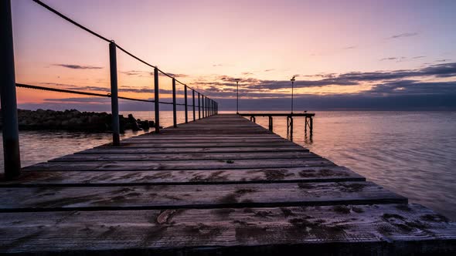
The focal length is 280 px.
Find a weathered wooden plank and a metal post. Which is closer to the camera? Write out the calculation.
Weathered wooden plank: pixel (178, 165), depth ~ 186.9 cm
Metal post: pixel (114, 94), depth ~ 261.7 cm
Depths: 186.9 < 261.7
Closer: weathered wooden plank
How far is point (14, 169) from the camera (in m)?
1.572
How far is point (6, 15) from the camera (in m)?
1.493
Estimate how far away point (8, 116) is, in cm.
154.1
